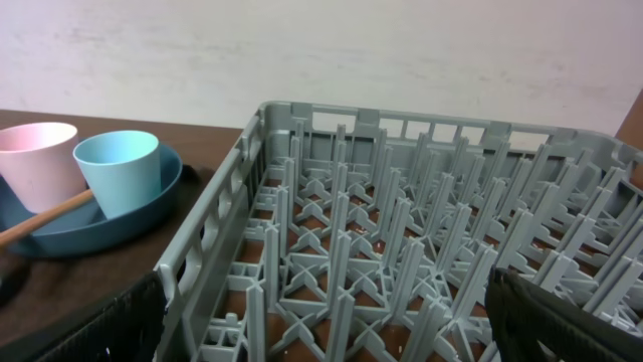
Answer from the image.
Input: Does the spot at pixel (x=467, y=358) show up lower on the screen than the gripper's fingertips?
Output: yes
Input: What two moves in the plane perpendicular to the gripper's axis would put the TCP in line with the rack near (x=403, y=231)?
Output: right: 0.076 metres, then down: 0.094 metres
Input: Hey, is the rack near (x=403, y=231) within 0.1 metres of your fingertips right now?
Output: no
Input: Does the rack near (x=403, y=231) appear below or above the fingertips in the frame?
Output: above
